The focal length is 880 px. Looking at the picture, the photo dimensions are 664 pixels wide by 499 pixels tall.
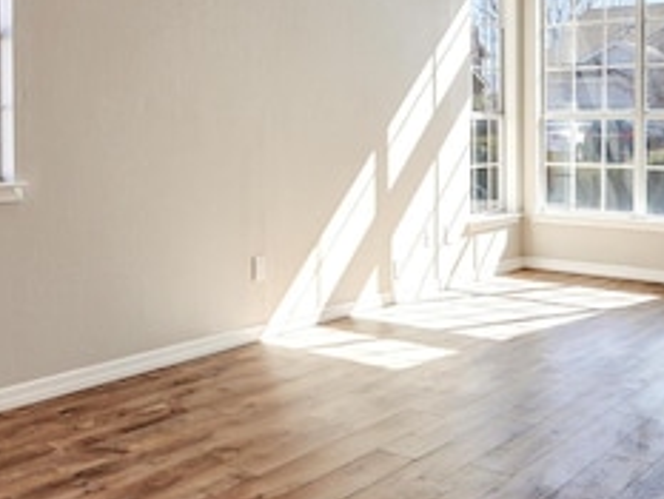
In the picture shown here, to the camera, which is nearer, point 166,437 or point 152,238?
point 166,437

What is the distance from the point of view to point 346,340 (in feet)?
16.7

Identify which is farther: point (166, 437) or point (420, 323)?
point (420, 323)

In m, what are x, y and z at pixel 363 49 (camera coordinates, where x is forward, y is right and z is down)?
(5.64, 0.20, -1.31)

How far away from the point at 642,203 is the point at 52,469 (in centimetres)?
532

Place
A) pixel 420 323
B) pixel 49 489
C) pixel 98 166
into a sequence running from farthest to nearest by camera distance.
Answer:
pixel 420 323 > pixel 98 166 > pixel 49 489

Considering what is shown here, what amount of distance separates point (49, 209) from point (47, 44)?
2.42ft

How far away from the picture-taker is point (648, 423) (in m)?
3.83

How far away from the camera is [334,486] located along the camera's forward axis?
314 cm

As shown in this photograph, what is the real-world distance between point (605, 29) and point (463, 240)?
6.88ft

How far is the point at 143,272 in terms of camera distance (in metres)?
4.36

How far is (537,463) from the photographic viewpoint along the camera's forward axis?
3.38 meters

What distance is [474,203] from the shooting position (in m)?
7.07

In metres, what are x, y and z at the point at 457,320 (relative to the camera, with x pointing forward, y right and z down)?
(5.63, 0.76, 0.41)

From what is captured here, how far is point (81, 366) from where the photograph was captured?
13.4 feet

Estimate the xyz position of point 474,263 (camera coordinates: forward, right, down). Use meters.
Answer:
(6.95, 1.08, 0.08)

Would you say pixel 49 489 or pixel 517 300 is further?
pixel 517 300

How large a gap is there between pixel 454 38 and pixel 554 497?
4.18 meters

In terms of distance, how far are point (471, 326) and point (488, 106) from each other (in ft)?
7.86

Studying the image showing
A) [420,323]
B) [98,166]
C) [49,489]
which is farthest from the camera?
[420,323]

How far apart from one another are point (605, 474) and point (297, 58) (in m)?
2.90

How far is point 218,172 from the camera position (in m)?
4.69

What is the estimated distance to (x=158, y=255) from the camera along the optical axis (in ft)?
14.5
